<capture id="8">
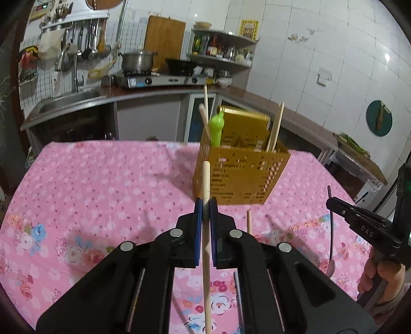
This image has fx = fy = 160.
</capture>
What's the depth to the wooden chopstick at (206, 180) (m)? 0.134
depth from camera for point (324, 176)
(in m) 0.485
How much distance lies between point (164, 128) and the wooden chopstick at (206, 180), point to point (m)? 1.206
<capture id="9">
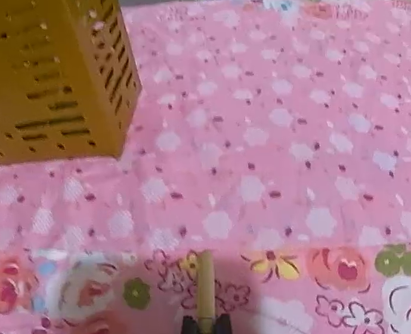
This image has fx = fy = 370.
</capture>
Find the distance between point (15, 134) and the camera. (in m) 0.218
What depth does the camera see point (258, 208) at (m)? 0.189
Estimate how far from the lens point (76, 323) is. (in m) 0.158
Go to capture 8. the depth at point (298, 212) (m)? 0.318
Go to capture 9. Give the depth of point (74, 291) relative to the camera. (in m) 0.169
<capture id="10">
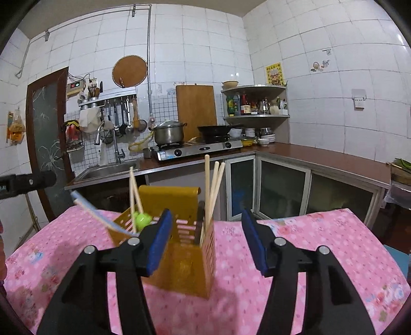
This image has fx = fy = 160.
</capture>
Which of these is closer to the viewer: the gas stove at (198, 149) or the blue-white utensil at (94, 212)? blue-white utensil
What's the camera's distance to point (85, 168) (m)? 1.265
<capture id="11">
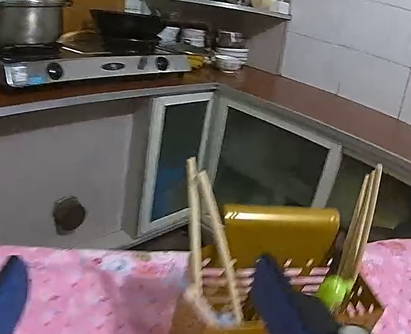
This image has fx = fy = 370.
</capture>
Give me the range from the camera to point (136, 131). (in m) 1.303
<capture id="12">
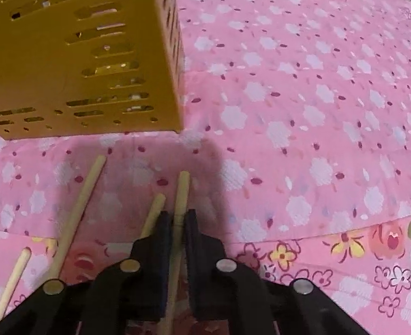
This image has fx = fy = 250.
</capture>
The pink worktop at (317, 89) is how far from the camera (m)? 0.161
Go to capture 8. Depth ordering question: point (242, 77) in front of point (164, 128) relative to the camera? Nope
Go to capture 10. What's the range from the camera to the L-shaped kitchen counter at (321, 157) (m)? 0.937
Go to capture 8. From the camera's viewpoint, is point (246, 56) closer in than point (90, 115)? Nope
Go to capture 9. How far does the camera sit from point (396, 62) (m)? 0.271
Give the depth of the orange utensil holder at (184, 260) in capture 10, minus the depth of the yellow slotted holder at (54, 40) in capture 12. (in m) 0.089
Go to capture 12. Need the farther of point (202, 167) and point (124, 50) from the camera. point (202, 167)
